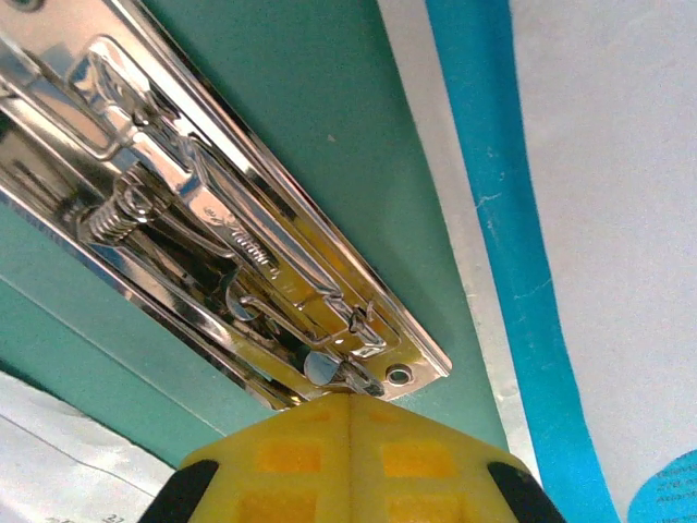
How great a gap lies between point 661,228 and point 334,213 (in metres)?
0.06

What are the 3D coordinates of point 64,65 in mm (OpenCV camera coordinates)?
(-40, -27, 59)

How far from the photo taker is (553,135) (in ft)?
0.21

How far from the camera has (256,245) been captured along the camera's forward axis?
0.246 ft

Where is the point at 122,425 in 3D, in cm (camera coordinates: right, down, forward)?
(-5.5, 4.0, 10.4)

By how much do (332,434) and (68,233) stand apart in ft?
0.19

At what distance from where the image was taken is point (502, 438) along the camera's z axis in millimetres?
106

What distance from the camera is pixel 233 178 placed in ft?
0.23

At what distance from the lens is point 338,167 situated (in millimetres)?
69

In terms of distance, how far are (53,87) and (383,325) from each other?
67 millimetres

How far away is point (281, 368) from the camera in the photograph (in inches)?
3.58

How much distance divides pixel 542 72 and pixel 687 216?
0.04m

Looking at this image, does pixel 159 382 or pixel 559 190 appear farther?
pixel 159 382

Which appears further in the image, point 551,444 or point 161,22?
point 551,444

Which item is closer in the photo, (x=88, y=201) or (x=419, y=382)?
(x=88, y=201)

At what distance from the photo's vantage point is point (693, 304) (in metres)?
0.08

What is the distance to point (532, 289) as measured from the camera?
0.08 m
